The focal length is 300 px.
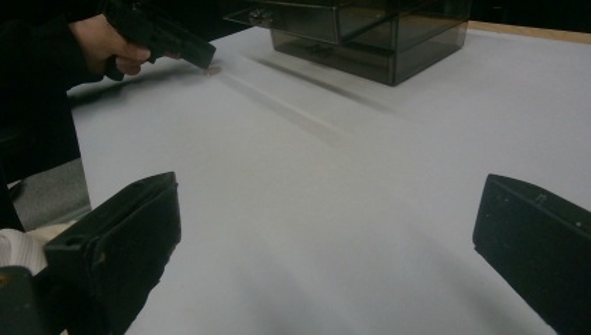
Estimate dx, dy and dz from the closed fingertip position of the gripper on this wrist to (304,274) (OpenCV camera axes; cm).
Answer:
(-0.3, 5.3, 5.7)

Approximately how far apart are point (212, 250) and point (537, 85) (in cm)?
32.2

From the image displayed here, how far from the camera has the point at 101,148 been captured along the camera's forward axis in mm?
317

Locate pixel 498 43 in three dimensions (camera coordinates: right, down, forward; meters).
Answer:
(0.247, -0.150, 0.365)

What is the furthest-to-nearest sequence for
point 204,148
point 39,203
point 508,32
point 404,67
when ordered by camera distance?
point 39,203, point 508,32, point 404,67, point 204,148

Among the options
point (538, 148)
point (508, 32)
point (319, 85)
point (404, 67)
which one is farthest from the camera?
point (508, 32)

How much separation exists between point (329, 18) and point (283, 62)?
7.28 inches

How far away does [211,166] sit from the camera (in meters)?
0.262

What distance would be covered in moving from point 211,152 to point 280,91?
124 mm

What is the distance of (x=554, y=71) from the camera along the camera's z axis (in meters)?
0.296

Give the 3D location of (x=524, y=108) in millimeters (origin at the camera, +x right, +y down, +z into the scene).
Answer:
(198, -51, 259)

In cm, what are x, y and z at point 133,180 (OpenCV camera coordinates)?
(-14.2, 1.2, 26.4)

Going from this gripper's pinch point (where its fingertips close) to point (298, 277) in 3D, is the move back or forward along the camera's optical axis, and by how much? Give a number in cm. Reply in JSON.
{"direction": "forward", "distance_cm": 5.7}

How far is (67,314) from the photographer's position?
2.30 inches

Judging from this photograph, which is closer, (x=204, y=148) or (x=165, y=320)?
(x=165, y=320)

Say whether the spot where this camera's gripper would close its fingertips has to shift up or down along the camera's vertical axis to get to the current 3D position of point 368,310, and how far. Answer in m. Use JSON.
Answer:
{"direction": "down", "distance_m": 0.064}

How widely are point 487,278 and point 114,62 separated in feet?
1.505

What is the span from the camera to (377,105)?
29.9 centimetres

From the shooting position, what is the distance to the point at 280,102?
33.4cm

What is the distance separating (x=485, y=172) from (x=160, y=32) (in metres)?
0.380

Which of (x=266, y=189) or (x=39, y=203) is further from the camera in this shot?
(x=39, y=203)

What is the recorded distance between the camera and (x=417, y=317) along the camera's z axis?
0.143 meters

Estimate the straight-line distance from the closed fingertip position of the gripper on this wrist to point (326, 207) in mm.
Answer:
97

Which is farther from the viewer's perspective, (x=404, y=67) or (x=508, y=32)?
(x=508, y=32)

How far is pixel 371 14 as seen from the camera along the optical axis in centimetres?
26.7

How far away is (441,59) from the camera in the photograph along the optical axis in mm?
351

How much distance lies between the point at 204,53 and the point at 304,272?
0.341m
